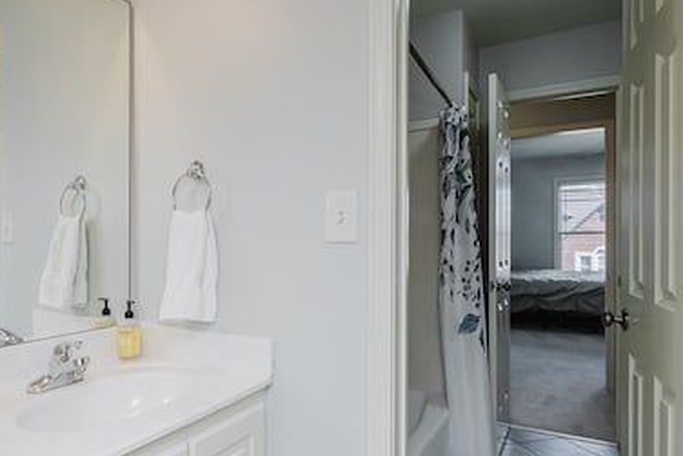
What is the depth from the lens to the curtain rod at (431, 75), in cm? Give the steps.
Edges: (408, 44), (450, 107)
Physical size across the view ~ 39.5 cm
Size in pixels = sqrt((450 - 408)**2 + (107 - 44)**2) = 76 px
Focal length ~ 480 px
Depth = focal length * physical size / size in pixels = 480 * 39.5 / 76 = 249.5 cm
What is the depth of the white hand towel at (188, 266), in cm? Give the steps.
Edges: (194, 209), (188, 322)
Physical size across the view ~ 33.1 cm
Size in pixels = sqrt((194 - 188)**2 + (322 - 209)**2) = 113 px
Depth = focal length * physical size / size in pixels = 480 * 33.1 / 113 = 140.6 cm
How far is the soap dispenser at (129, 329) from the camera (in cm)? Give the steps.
Edges: (129, 299), (129, 360)
Physical size across the view ~ 19.1 cm
Size in pixels = 360 - 299 = 61 px
Depth = focal length * physical size / size in pixels = 480 * 19.1 / 61 = 150.3 cm
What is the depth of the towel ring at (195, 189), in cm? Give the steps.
Edges: (193, 160), (194, 208)
Physical size across the view ~ 14.7 cm
Size in pixels = sqrt((194 - 193)**2 + (208 - 160)**2) = 48 px
Depth = focal length * physical size / size in pixels = 480 * 14.7 / 48 = 147.0 cm
